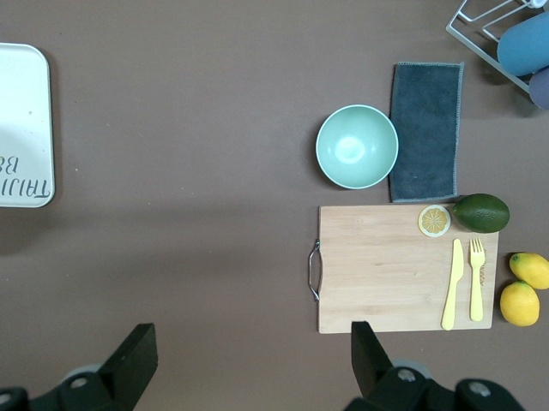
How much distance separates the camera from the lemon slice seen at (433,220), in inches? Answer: 23.1 inches
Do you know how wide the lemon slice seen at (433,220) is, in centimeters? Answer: 5.6 centimeters
